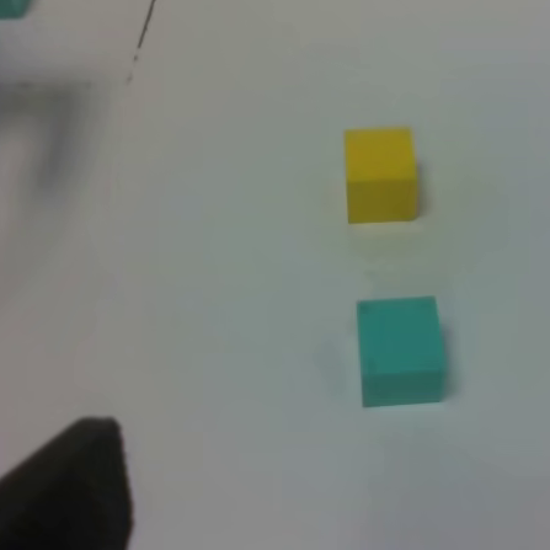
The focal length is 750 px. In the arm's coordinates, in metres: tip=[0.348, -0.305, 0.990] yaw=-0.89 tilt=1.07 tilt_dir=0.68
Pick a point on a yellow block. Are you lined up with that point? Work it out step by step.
Yellow block: pixel (382, 175)
Going straight down, the gripper lands: below the image
Error right in the image ≈ 0.018 m
Error up in the image ≈ 0.239 m
Image right, in the arm's axes = (cos(yaw), sin(yaw)) = (cos(-0.89), sin(-0.89)) = (0.629, -0.777)
Image up, in the arm's axes = (-sin(yaw), cos(yaw)) = (0.777, 0.629)
Move = error right * image right + error up * image up = 0.018 * (0.629, -0.777) + 0.239 * (0.777, 0.629) = (0.197, 0.136) m
Goal = tip + move = (0.348, -0.305) + (0.197, 0.136) = (0.545, -0.169) m
Distance to move = sqrt(0.197^2 + 0.136^2) = 0.239 m
Lined up (within 0.02 m)? 0.239 >= 0.02, so no
